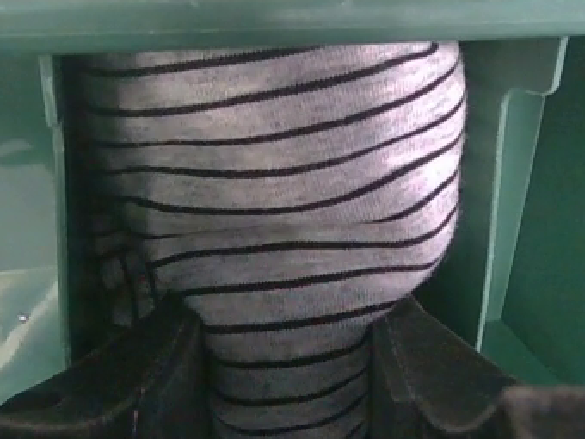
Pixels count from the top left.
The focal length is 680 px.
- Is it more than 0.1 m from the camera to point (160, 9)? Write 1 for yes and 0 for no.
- 0
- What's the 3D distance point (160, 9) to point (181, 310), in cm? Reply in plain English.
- The real-world distance between point (160, 9) and point (181, 310) is approximately 5.5 cm.
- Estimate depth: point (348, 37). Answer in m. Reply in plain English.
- Point (348, 37) appears at a camera distance of 0.072 m.
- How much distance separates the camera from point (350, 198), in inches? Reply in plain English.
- Point (350, 198) has a depth from the camera of 4.1 in.
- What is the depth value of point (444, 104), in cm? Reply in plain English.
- The distance between the lens and point (444, 104) is 10.5 cm.
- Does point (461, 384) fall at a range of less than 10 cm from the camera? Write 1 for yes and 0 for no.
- 1
